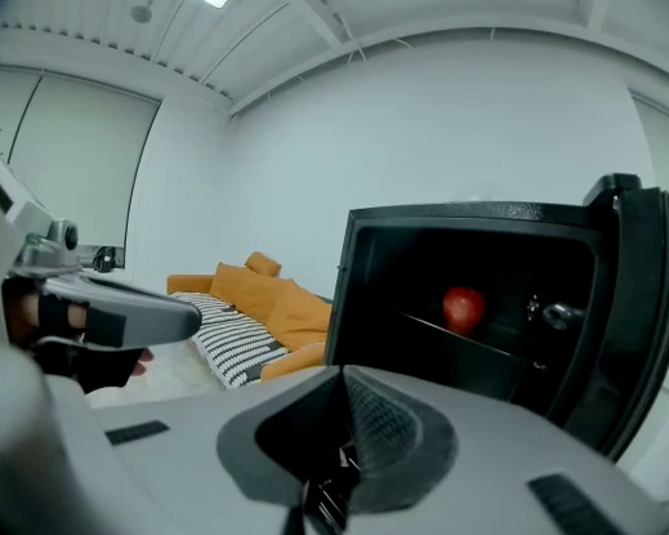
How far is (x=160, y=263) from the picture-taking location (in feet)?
6.316

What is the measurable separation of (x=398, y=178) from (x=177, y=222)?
8.283ft

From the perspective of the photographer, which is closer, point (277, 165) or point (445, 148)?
point (445, 148)

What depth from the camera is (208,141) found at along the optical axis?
2089 mm

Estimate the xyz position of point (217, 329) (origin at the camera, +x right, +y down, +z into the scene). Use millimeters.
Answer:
(-745, 388, 1093)

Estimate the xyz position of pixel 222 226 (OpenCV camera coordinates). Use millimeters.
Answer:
(-1370, -508, 2168)

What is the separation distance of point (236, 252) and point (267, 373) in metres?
1.644

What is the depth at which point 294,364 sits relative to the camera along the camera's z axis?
68.2 cm

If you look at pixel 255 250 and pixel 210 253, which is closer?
pixel 255 250

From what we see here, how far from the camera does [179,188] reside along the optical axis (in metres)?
1.973

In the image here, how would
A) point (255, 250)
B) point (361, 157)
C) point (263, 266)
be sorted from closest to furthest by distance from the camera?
point (361, 157)
point (263, 266)
point (255, 250)

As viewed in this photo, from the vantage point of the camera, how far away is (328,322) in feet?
3.309

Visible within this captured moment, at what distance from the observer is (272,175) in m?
1.668

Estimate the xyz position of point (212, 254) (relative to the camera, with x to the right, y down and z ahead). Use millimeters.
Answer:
(-1625, -177, 2339)

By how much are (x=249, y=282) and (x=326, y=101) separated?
164.6 cm

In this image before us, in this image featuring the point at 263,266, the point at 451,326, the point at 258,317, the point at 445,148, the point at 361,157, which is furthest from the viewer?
the point at 263,266

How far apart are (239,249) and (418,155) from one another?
1.811 metres

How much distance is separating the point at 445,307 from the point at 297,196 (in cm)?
140.7

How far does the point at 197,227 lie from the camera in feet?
7.211

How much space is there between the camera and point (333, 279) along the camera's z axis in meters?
1.249

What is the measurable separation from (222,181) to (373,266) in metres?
2.735

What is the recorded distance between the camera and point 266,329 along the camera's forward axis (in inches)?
48.86

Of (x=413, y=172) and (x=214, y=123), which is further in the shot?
(x=214, y=123)
